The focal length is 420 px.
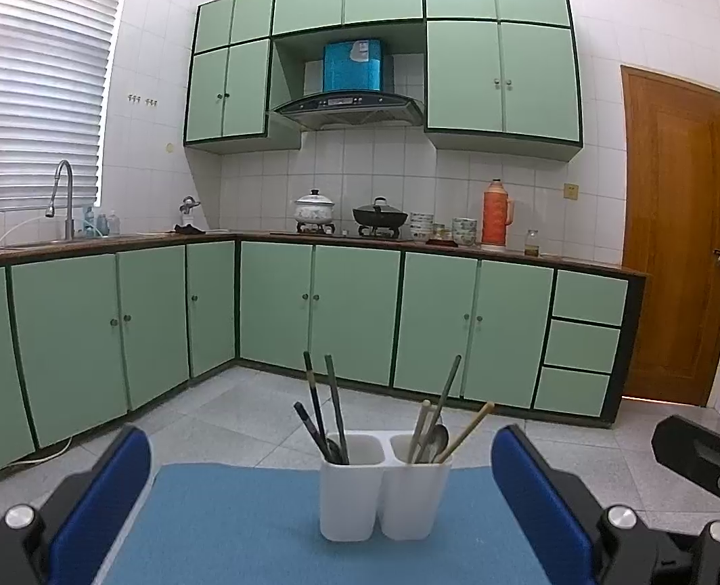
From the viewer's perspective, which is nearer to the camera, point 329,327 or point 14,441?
point 14,441

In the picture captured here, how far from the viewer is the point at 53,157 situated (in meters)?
1.537

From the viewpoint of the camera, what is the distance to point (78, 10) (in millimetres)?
1418

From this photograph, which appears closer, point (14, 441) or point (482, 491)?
point (482, 491)

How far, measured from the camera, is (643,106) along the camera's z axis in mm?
1904

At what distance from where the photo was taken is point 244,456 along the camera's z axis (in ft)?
4.762

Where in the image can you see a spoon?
(438, 439)

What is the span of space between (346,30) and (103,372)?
84.27 inches

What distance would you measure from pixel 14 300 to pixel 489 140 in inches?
86.04

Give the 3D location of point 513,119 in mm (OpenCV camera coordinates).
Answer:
(755, -839, 1799)

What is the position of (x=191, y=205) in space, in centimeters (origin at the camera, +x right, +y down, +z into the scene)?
(-105.7, -56.6, 245.0)

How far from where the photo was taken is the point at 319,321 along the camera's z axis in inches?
85.89

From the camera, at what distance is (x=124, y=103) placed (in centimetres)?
190.5

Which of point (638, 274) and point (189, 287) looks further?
point (189, 287)

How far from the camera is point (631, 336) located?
166.3 centimetres

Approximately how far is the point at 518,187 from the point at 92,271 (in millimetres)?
2209

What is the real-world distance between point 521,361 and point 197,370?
1.629 meters

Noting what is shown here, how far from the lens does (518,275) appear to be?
1812 mm
